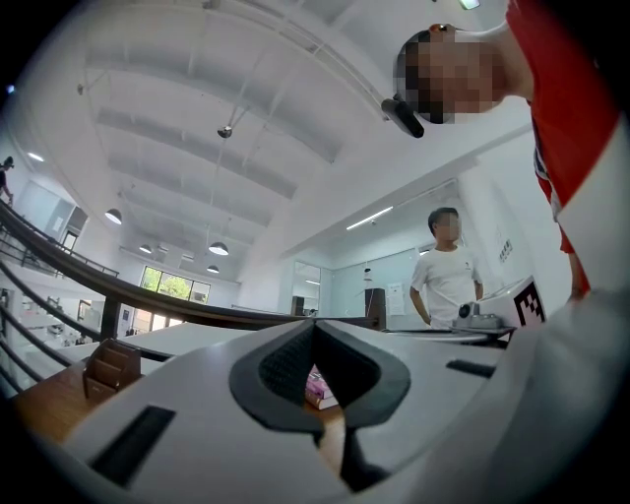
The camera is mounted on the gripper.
The surface at column 422, row 206 and the surface at column 423, row 180 sit about 7.5 ft from each other.
Looking through the camera, the surface at column 422, row 206 is about 9.6 ft away.
Comparing how far the surface at column 437, row 193 and the surface at column 423, row 180 are from the camera, the farther is the surface at column 437, row 193.
